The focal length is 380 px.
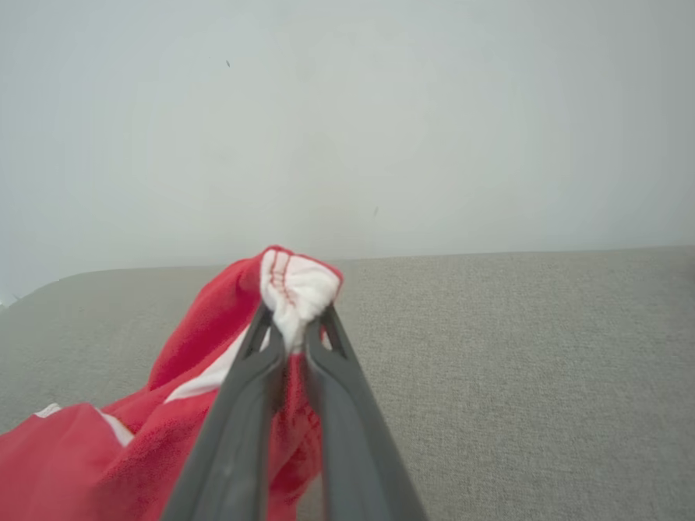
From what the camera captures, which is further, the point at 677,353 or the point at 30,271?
the point at 30,271

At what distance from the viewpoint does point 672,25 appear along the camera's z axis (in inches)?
17.48

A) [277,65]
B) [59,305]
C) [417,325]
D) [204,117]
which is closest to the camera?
[417,325]

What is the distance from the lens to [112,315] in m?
0.414

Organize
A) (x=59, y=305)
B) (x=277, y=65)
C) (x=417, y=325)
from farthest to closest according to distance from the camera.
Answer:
(x=277, y=65) → (x=59, y=305) → (x=417, y=325)

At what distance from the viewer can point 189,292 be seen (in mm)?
433

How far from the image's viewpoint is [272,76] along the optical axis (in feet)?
1.826

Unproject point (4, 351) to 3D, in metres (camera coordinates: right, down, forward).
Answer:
(-0.397, 0.104, 0.387)

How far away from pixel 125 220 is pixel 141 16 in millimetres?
359

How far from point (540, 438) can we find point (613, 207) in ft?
1.438

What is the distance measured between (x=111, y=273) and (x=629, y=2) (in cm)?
74.4

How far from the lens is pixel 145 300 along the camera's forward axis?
1.424 feet

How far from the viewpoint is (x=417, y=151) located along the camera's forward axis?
1.830 feet

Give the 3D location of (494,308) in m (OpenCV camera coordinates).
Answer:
(0.120, 0.040, 0.322)

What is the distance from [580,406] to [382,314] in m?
0.157

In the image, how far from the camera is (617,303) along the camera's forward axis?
0.310 m

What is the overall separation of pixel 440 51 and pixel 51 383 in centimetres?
57.1

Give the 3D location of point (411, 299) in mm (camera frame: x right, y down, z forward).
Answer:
(58, 35, 352)

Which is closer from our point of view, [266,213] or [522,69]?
[522,69]

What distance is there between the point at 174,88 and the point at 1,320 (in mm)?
432

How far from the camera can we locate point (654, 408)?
0.219 m

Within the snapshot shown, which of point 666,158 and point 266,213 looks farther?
point 266,213

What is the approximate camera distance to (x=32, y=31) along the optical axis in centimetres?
60.5
